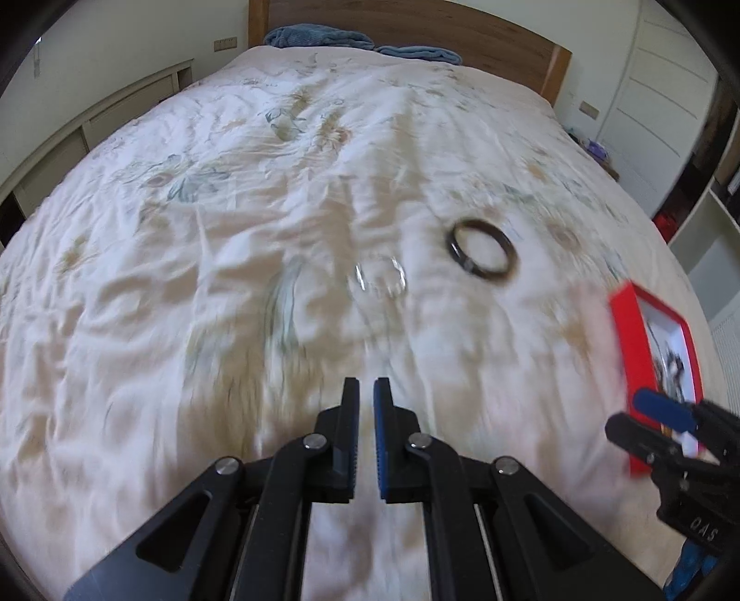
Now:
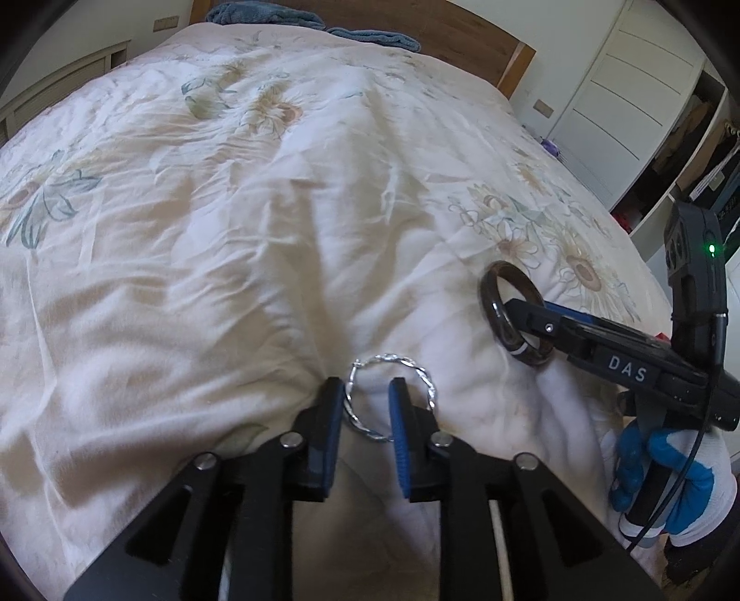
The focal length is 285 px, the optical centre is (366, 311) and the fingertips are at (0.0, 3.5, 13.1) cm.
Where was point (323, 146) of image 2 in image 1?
[358, 158]
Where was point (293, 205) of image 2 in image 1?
[339, 186]
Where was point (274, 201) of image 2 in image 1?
[330, 185]
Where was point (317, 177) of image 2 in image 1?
[352, 173]
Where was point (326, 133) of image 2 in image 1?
[361, 150]
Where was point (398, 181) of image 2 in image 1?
[403, 175]
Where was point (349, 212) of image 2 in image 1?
[369, 189]
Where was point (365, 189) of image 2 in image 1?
[380, 179]
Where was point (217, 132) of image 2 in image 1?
[297, 150]
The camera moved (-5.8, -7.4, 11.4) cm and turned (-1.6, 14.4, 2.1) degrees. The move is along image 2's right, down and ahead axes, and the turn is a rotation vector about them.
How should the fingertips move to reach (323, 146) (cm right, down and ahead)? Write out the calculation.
In image 1: (358, 158)
Lens distortion: large, but it mostly cancels out here
Without the rotation = (358, 158) rotated by (1.6, -14.4, -2.1) degrees = (277, 142)
Shift in x = 277 − 323 = -46 px
Pixels from centre = 277 − 366 = -89 px
Depth = (focal length × move right − pixels from centre × move ahead) ÷ shift = (285 × (-5.8) − (-89) × 11.4) ÷ (-46) = (-1653 − (-1014.6)) ÷ (-46) = -638.4 ÷ (-46) = 13.9 cm
Right of the camera ≈ -2.4 cm
Down from the camera ≈ -9.2 cm
From the fingertips = (right, down, depth) − fingertips = (-2.4, -9.2, 13.9) − (0.0, 3.5, 13.1) = (-2.4, -12.7, 0.8) cm
Would the fingertips close on that exact spot? no
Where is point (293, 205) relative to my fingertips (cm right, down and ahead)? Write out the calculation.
In image 1: (339, 186)
Lens distortion: small
Without the rotation = (339, 186) rotated by (1.6, -14.4, -2.1) degrees = (257, 171)
Shift in x = 257 − 293 = -36 px
Pixels from centre = 257 − 366 = -109 px
Depth = (focal length × move right − pixels from centre × move ahead) ÷ shift = (285 × (-5.8) − (-109) × 11.4) ÷ (-36) = (-1653 − (-1242.6)) ÷ (-36) = -410.4 ÷ (-36) = 11.4 cm
Right of the camera ≈ -3.1 cm
Down from the camera ≈ -4.6 cm
From the fingertips = (right, down, depth) − fingertips = (-3.1, -4.6, 11.4) − (0.0, 3.5, 13.1) = (-3.1, -8.1, -1.7) cm
Would the fingertips close on that exact spot? no
